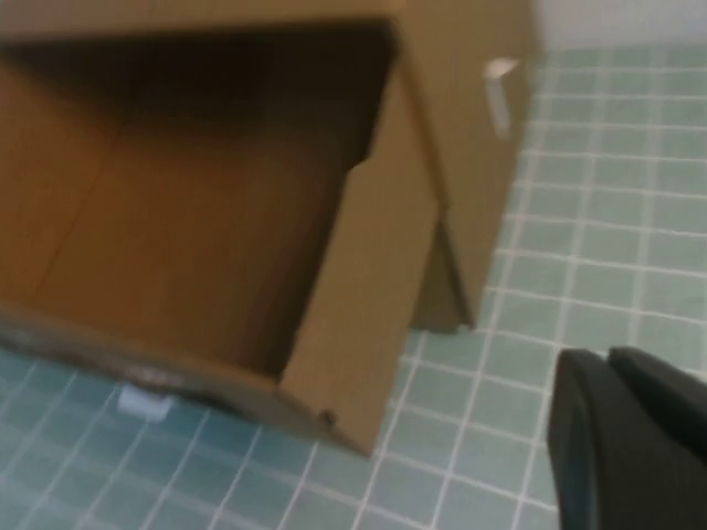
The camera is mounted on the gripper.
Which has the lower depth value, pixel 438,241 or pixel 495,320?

pixel 438,241

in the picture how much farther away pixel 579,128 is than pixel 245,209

13.6 centimeters

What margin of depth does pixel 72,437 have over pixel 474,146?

9.9 centimeters

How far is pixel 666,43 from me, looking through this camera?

64.1 centimeters

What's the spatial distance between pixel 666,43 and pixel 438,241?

38.4 centimeters

